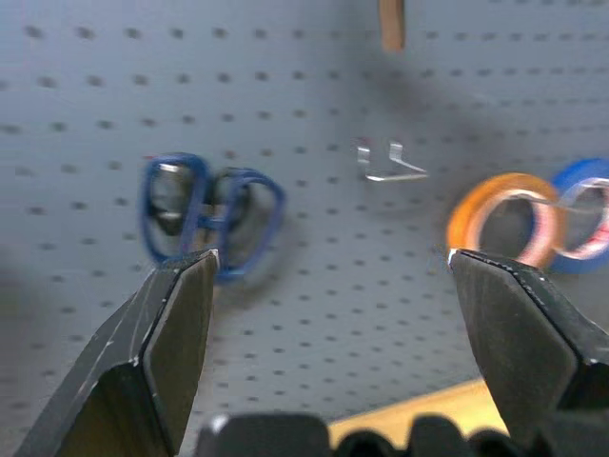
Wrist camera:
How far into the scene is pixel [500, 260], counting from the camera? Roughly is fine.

About 0.09 m from the camera.

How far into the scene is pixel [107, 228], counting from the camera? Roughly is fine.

About 0.24 m from the camera.

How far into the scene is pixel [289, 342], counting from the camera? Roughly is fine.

About 0.32 m from the camera.

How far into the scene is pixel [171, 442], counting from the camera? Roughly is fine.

About 0.07 m from the camera.

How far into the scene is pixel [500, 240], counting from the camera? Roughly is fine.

About 0.33 m from the camera.

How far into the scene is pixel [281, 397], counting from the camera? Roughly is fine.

About 0.34 m from the camera.

